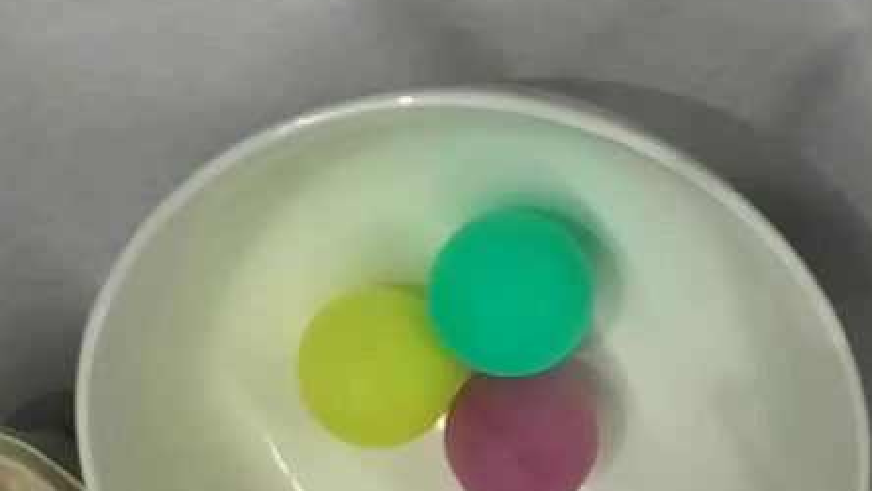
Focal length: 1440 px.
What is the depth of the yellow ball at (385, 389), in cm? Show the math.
Real size ≈ 3.9 cm
Opposite edges: (336, 301), (413, 438)
Apparent size = √((413 - 336)² + (438 - 301)²) = 157 px
Depth = focal length × real size / apparent size = 1440 × 3.9 / 157 = 35.8 cm
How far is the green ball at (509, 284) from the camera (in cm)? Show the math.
Real size ≈ 3.9 cm
Opposite edges: (509, 211), (509, 376)
Apparent size = 376 - 211 = 165 px
Depth = focal length × real size / apparent size = 1440 × 3.9 / 165 = 34.0 cm
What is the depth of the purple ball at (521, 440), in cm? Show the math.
Real size ≈ 3.9 cm
Opposite edges: (447, 453), (598, 428)
Apparent size = √((598 - 447)² + (453 - 428)²) = 153 px
Depth = focal length × real size / apparent size = 1440 × 3.9 / 153 = 36.7 cm
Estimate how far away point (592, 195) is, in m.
0.342
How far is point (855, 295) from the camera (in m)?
0.373
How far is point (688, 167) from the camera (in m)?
0.279
